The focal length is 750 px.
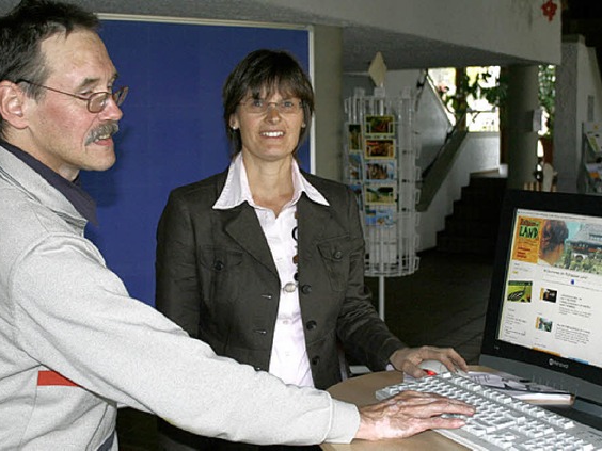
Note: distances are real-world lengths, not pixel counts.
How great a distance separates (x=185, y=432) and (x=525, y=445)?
44.3 inches

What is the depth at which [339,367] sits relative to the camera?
232 cm

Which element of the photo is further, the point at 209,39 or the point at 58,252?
the point at 209,39

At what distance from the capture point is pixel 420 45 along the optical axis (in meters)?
5.73

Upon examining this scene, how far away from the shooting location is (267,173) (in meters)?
2.35

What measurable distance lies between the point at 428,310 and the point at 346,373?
4791mm

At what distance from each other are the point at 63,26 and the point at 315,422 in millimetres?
857

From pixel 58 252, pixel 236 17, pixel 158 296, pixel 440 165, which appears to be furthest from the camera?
pixel 440 165

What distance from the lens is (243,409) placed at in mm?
1268

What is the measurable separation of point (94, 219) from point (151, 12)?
251 cm

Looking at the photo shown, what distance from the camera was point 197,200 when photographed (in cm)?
229

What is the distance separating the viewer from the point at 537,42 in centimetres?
744

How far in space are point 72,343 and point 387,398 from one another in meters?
0.80

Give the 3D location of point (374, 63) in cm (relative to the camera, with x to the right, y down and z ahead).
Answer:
(46, -102, 472)

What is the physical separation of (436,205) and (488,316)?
29.4ft

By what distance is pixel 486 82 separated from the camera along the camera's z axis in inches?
480

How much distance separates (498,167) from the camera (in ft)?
43.0

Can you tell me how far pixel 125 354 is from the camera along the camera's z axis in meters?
1.22

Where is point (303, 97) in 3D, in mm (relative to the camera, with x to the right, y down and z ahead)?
(8, -402, 2365)

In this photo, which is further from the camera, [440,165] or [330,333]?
[440,165]

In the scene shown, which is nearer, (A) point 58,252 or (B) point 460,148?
(A) point 58,252

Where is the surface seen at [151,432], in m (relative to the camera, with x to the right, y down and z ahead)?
(-0.84, 1.16, 4.23)

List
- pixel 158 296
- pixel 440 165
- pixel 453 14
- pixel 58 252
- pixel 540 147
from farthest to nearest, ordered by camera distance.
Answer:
pixel 540 147, pixel 440 165, pixel 453 14, pixel 158 296, pixel 58 252
